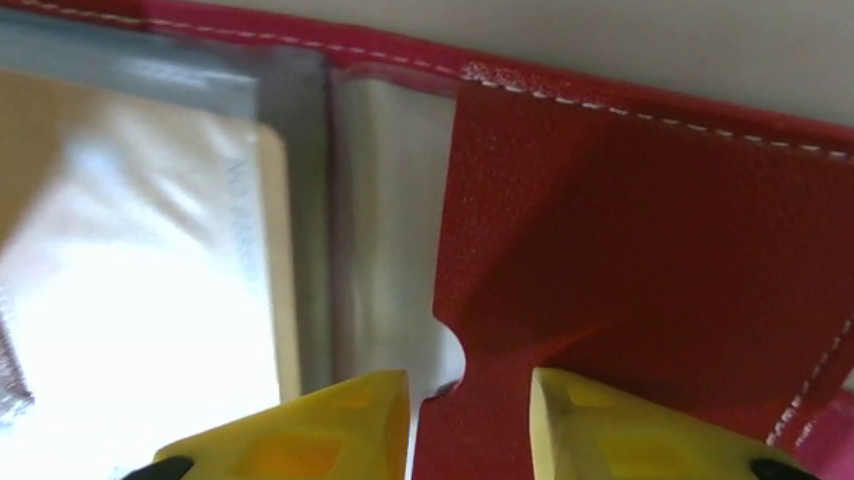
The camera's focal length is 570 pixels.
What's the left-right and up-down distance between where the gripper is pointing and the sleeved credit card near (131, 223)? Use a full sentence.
To point right at the sleeved credit card near (131, 223), I need to shift 1.9 inches to the left and 1.2 inches up.
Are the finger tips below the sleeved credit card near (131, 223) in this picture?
Yes.
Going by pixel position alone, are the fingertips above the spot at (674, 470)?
Yes.
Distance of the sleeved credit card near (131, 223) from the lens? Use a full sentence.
The sleeved credit card near (131, 223) appears at a camera distance of 3.2 inches.
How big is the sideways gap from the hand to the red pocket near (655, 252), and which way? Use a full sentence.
Taken left-right from the claw, the red pocket near (655, 252) is located 1.0 inches to the right.
